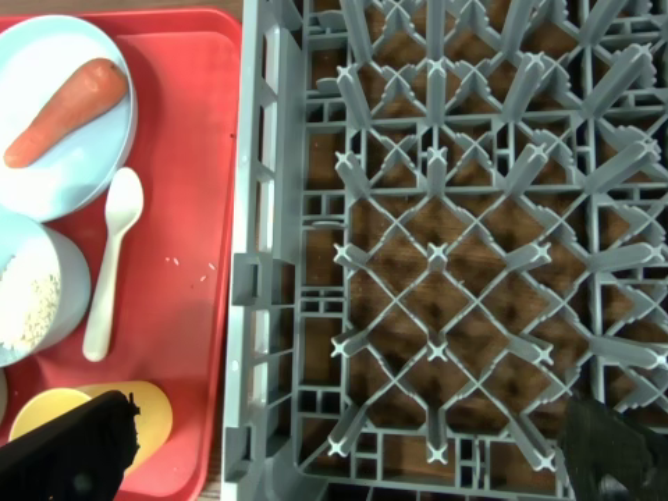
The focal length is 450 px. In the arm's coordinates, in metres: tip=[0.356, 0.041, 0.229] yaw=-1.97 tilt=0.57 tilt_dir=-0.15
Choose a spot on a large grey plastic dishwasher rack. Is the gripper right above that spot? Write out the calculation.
Large grey plastic dishwasher rack: at (646, 91)
Where the gripper would land: (396, 337)
Gap right in the image ≈ 0.170 m
Gap up in the image ≈ 0.169 m
Image right, in the arm's axes = (cos(yaw), sin(yaw)) = (cos(-1.97), sin(-1.97)) = (-0.389, -0.921)
Image up, in the arm's axes = (-sin(yaw), cos(yaw)) = (0.921, -0.389)
Move = gap right · image right + gap up · image up = 0.170 · (-0.389, -0.921) + 0.169 · (0.921, -0.389) = (0.090, -0.222) m
Target = tip + move = (0.356, 0.041) + (0.090, -0.222) = (0.446, -0.181) m
Length of the move = √(0.090² + (-0.222)²) = 0.240 m
Lined up (within 0.02 m)? 0.240 ≥ 0.02, so no
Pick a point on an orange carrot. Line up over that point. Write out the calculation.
Orange carrot: at (92, 91)
Where the gripper would land: (396, 337)
Gap right in the image ≈ -0.244 m
Gap up in the image ≈ 0.192 m
Image right, in the arm's axes = (cos(yaw), sin(yaw)) = (cos(-1.97), sin(-1.97)) = (-0.389, -0.921)
Image up, in the arm's axes = (-sin(yaw), cos(yaw)) = (0.921, -0.389)
Move = gap right · image right + gap up · image up = -0.244 · (-0.389, -0.921) + 0.192 · (0.921, -0.389) = (0.272, 0.150) m
Target = tip + move = (0.356, 0.041) + (0.272, 0.150) = (0.628, 0.191) m
Length of the move = √(0.272² + 0.150²) = 0.311 m
Lined up already (within 0.02 m)? 0.311 ≥ 0.02, so no
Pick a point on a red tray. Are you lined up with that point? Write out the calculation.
Red tray: at (178, 43)
Where the gripper would land: (396, 337)
Gap right in the image ≈ -0.186 m
Gap up in the image ≈ 0.244 m
Image right, in the arm's axes = (cos(yaw), sin(yaw)) = (cos(-1.97), sin(-1.97)) = (-0.389, -0.921)
Image up, in the arm's axes = (-sin(yaw), cos(yaw)) = (0.921, -0.389)
Move = gap right · image right + gap up · image up = -0.186 · (-0.389, -0.921) + 0.244 · (0.921, -0.389) = (0.297, 0.076) m
Target = tip + move = (0.356, 0.041) + (0.297, 0.076) = (0.653, 0.117) m
Length of the move = √(0.297² + 0.076²) = 0.307 m
Lined up (within 0.02 m)? 0.307 ≥ 0.02, so no
